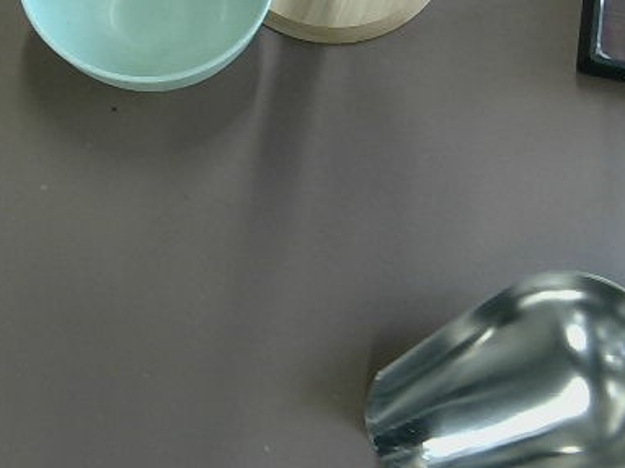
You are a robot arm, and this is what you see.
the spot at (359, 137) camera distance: 427 mm
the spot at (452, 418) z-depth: 381 mm
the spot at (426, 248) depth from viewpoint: 418 mm
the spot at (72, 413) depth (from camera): 384 mm
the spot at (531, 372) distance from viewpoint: 382 mm
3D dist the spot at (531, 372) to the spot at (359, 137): 153 mm
